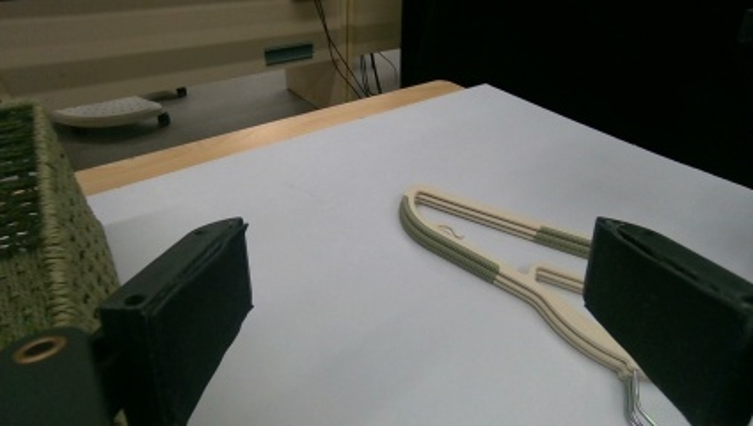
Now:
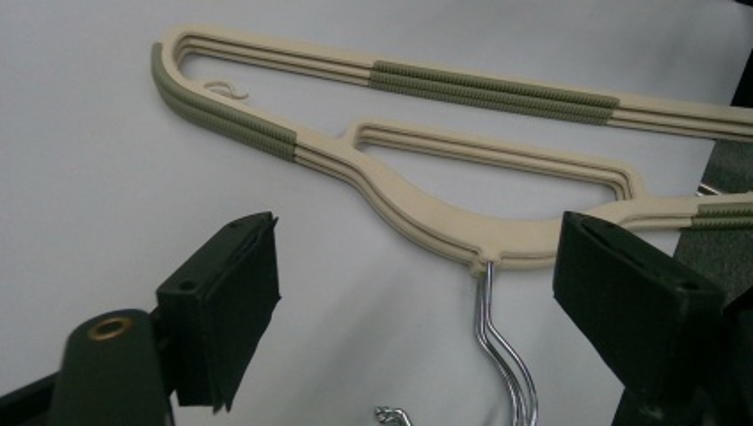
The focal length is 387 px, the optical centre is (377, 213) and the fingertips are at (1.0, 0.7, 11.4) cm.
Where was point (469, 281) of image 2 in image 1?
[618, 383]
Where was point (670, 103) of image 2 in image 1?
out of view
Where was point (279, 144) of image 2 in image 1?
[487, 271]
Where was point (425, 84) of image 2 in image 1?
[573, 245]
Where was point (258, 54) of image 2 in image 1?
[465, 211]
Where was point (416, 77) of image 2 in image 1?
[568, 240]
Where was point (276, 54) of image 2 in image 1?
[476, 212]
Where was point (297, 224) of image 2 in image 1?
[496, 329]
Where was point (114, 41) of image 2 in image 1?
[371, 188]
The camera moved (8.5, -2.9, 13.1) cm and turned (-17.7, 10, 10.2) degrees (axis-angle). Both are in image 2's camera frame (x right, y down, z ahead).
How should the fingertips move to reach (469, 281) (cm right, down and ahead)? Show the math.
Match in image 1: (618, 383)
Lens distortion: small
With the camera's turn undone = (618, 383) rotated by (17.7, -10, -10.2) degrees = (533, 214)
Disparity in y = 214 - 281 = -67 px
Pixels from centre = 214 - 213 = 1 px
Depth = (focal length * move down - pixels from centre * move ahead) / disparity = (387 * (-2.9) - 1 * 13.1) / (-67) = (-1122.3 - 13.1) / (-67) = -1135.4 / (-67) = 16.9 cm
Right of the camera = (x - centre x) * depth / focal length = (469 - 377) * 16.9 / 387 = 4.0 cm
Down from the camera = (y - centre y) * depth / focal length = (281 - 213) * 16.9 / 387 = 3.0 cm
From the fingertips = (right, down, depth) - fingertips = (4.0, 3.0, 16.9) - (1.0, 0.7, 11.4) = (3.0, 2.3, 5.5) cm
If I closed now, would that point be between the fingertips? no
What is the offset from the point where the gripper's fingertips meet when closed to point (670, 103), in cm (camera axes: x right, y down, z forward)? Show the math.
Match in image 1: out of view, so can't triangulate
Estimated depth ~ 23.5 cm
Right of the camera ~ 18.0 cm
Down from the camera ~ -6.7 cm
From the fingertips = (right, down, depth) - fingertips = (18.0, -6.7, 23.5) - (1.0, 0.7, 11.4) = (17.0, -7.4, 12.1) cm
If I closed now, would that point be between the fingertips? no
